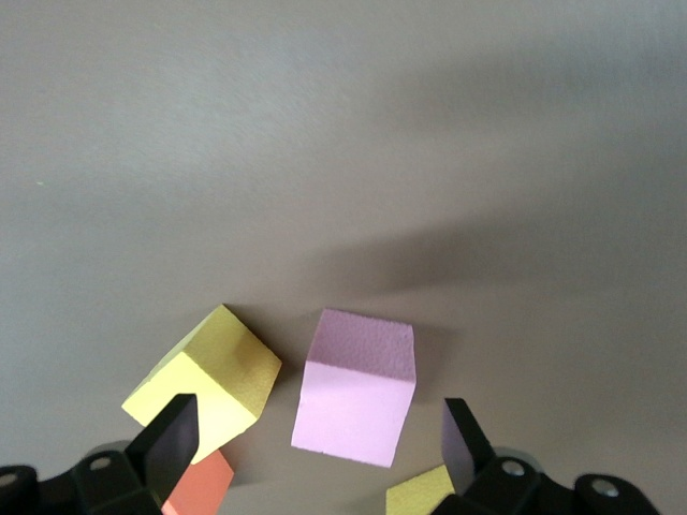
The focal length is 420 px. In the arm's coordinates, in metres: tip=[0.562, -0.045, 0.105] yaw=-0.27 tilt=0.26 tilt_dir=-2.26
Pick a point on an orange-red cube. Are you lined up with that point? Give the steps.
Orange-red cube: pixel (198, 488)
Spot straight below the gripper: (349, 302)
Error right in the image ≈ -0.109 m
Error up in the image ≈ -0.135 m
Image right, in the arm's axes = (cos(yaw), sin(yaw)) = (cos(-0.27), sin(-0.27)) = (0.964, -0.267)
Image up, in the arm's axes = (-sin(yaw), cos(yaw)) = (0.267, 0.964)
Move = error right * image right + error up * image up = -0.109 * (0.964, -0.267) + (-0.135) * (0.267, 0.964) = (-0.141, -0.101) m
Target = tip + move = (0.562, -0.045) + (-0.141, -0.101) = (0.421, -0.146) m
Length of the move = sqrt((-0.141)^2 + (-0.101)^2) = 0.173 m
Lined up (within 0.02 m)? 0.173 >= 0.02, so no
